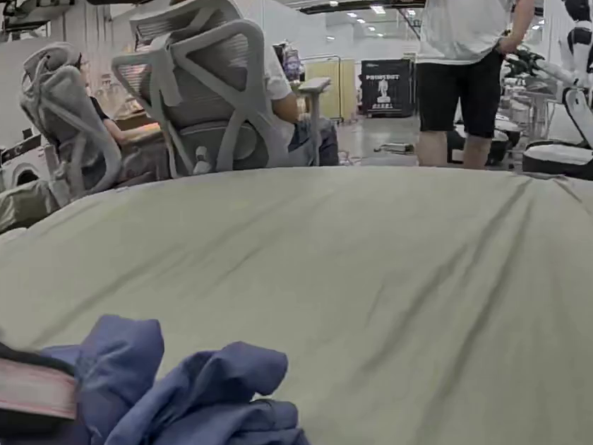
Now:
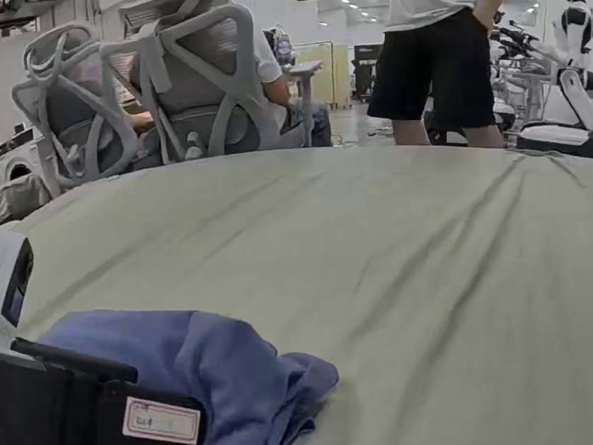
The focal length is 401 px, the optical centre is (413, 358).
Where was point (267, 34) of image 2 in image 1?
[277, 49]
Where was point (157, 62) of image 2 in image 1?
[167, 75]
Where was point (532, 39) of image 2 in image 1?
[538, 59]
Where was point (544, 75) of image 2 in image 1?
[550, 93]
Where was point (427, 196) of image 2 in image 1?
[437, 221]
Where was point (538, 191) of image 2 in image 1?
[546, 218]
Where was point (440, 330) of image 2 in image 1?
[452, 362]
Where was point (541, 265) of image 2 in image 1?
[549, 296]
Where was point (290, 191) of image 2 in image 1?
[300, 211]
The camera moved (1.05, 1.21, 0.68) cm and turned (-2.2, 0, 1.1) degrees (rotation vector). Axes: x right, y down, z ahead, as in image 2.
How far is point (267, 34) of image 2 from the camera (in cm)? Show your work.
Same point in image 1: (277, 49)
Lens distortion: too large to triangulate
Estimated depth ≈ 148.3 cm
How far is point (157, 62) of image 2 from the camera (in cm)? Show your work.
Same point in image 1: (167, 75)
Lens distortion: too large to triangulate
Estimated depth ≈ 72.3 cm
